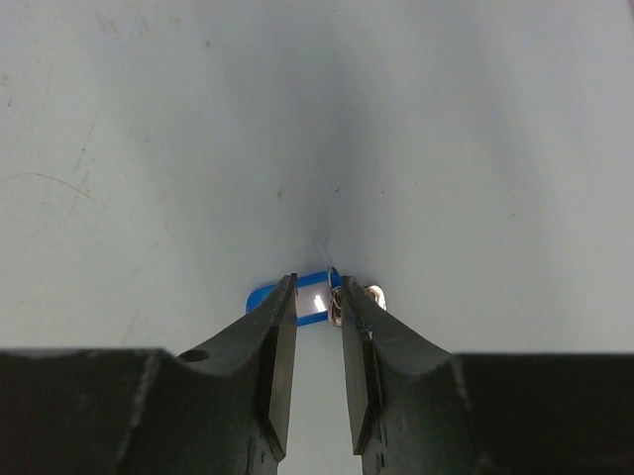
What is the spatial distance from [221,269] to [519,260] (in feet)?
0.441

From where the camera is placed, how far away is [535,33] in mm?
149

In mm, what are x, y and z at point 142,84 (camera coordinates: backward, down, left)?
(-176, -71, 82)

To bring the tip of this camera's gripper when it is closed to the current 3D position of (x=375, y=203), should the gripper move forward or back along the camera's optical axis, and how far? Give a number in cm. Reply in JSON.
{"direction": "forward", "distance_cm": 2.0}

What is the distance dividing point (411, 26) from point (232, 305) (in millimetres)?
146

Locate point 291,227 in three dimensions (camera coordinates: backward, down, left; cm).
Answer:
(-17.7, -0.6, 1.4)

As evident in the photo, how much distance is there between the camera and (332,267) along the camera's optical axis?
0.580 ft

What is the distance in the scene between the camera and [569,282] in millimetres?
163

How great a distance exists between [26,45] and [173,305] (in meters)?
0.141

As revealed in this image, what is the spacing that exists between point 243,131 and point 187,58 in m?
0.040

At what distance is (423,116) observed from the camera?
16.0cm

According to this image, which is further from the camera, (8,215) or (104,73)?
(8,215)

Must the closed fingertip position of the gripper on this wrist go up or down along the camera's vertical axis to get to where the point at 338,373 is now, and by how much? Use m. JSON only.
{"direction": "down", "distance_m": 0.047}

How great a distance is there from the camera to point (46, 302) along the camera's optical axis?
205mm

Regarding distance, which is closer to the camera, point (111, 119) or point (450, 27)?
point (450, 27)

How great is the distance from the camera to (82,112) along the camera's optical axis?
18.2 cm

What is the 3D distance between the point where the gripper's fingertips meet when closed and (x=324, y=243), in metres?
0.031

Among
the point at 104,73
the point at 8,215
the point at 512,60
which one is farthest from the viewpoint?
the point at 8,215

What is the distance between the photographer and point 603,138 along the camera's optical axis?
15.2cm

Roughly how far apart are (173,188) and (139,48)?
6.4cm

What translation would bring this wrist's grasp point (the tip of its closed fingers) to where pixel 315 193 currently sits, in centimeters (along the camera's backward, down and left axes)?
(-2.3, -3.8, 0.2)

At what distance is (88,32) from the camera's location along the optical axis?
17.5 cm

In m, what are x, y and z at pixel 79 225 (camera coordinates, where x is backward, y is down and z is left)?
(-0.193, -0.008, 0.122)

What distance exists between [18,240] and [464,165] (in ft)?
0.735

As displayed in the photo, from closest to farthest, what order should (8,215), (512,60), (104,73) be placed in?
(512,60), (104,73), (8,215)

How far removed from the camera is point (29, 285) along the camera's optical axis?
20.5cm
